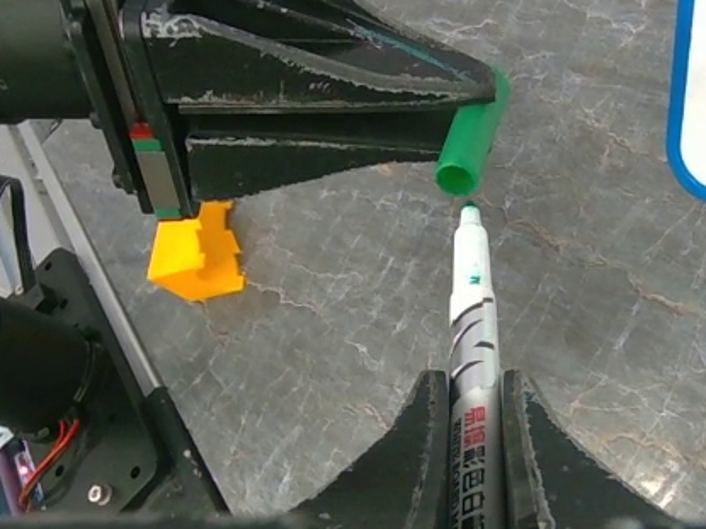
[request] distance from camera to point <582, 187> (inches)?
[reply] 12.4 inches
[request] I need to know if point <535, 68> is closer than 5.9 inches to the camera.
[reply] No
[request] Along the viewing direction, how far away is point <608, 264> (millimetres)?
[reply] 292 millimetres
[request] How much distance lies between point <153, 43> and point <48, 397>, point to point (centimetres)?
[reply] 28.0 centimetres
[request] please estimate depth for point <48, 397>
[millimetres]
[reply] 408 millimetres
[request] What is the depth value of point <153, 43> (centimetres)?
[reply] 17.9 centimetres
